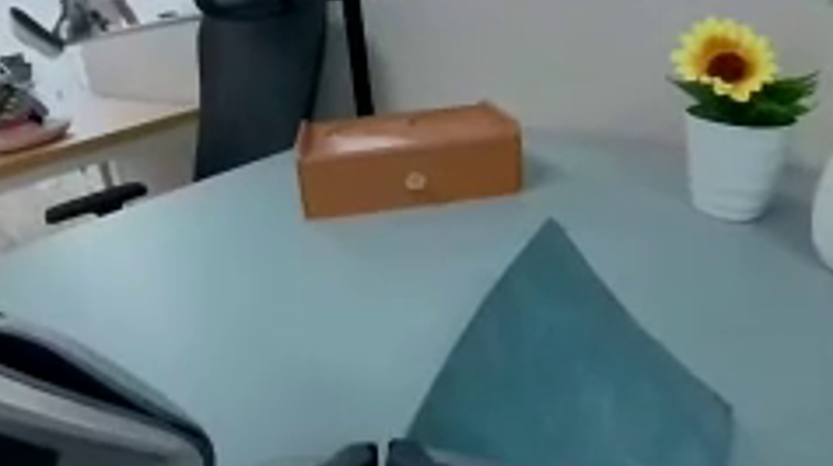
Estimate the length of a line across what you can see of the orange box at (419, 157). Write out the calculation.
Physical size ~ 23.8 cm
Edges: (297, 173), (520, 145)
Size in the image = sqrt((520 - 297)**2 + (173 - 145)**2) = 225 px
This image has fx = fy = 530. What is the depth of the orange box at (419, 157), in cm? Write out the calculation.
Depth = focal length * physical size / size in the image = 530 * 23.8 / 225 = 56.1 cm
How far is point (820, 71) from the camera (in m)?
0.51
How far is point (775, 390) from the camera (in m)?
0.26
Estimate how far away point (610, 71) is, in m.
0.70
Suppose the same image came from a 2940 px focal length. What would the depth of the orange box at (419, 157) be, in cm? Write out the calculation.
Depth = focal length * physical size / size in the image = 2940 * 23.8 / 225 = 311.0 cm
